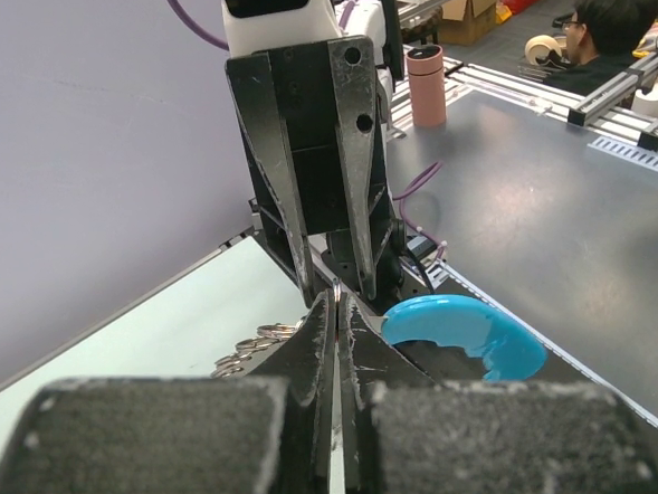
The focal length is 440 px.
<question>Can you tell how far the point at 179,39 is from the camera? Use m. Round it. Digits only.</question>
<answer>0.59</answer>
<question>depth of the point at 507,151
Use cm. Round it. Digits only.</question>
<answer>72</answer>
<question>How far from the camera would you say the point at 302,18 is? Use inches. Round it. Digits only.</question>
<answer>9</answer>
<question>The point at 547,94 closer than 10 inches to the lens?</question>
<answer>no</answer>
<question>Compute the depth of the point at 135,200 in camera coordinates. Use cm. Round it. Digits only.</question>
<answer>67</answer>
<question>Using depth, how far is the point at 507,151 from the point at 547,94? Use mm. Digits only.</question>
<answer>191</answer>
